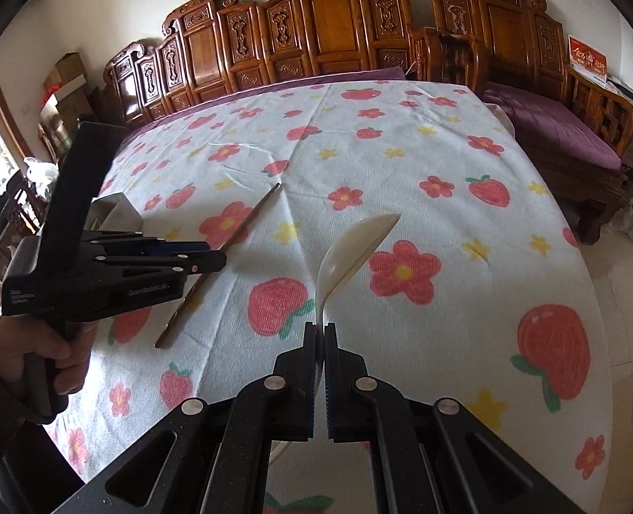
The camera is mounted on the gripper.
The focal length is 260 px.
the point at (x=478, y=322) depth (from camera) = 0.15m
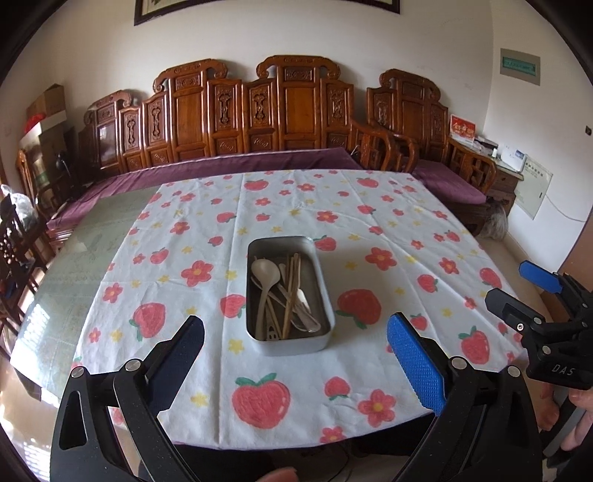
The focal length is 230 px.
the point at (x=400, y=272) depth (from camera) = 0.44m
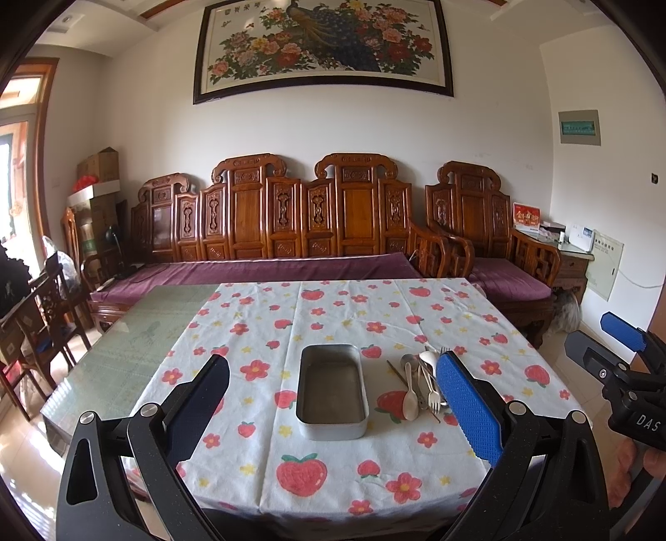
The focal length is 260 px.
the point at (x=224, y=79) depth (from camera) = 1.23m
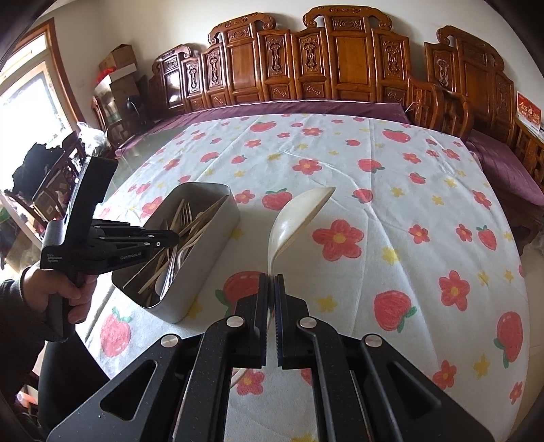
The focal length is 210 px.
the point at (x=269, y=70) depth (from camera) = 1.05m
